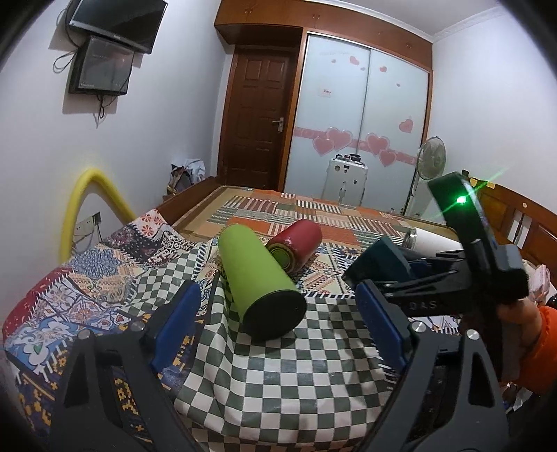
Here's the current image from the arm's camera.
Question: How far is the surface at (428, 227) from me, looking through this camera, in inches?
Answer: I'd say 51.5 inches.

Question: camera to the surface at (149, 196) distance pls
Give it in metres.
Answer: The camera is 1.464 metres from the surface at (149, 196).

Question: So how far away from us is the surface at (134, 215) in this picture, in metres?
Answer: Roughly 1.210 metres.

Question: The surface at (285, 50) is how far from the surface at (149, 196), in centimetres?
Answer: Around 245.2 centimetres.

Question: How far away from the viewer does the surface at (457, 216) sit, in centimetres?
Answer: Roughly 10.6 centimetres from the viewpoint.

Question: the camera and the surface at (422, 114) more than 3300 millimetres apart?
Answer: No.

